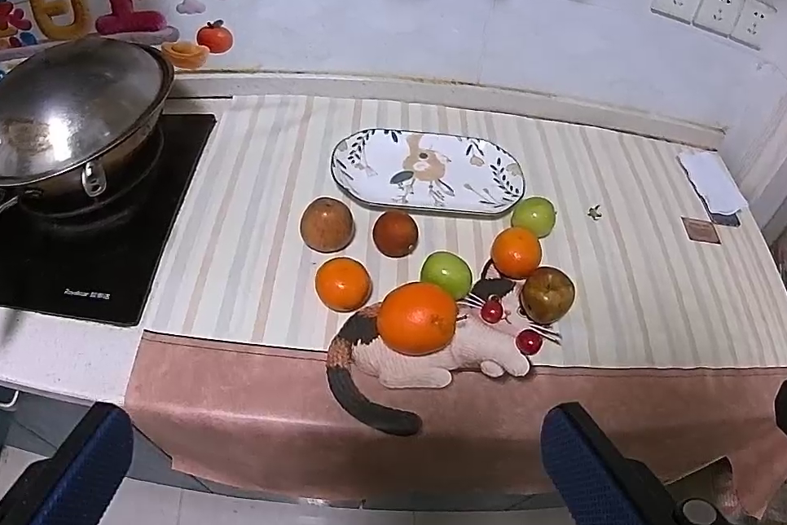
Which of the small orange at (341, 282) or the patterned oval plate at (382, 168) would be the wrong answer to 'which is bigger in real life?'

The small orange.

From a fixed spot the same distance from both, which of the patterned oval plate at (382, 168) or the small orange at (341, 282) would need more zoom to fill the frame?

The small orange.

